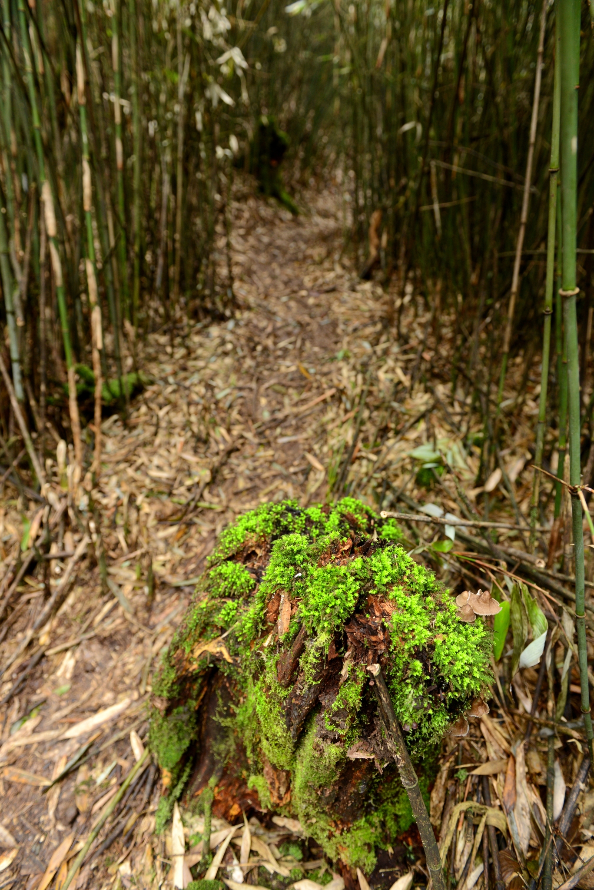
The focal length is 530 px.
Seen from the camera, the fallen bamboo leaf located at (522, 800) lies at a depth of 626 mm.
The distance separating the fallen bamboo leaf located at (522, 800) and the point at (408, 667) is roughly 301 mm.
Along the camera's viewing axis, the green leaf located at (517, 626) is 550 mm out.
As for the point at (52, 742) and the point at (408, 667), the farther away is the point at (52, 742).
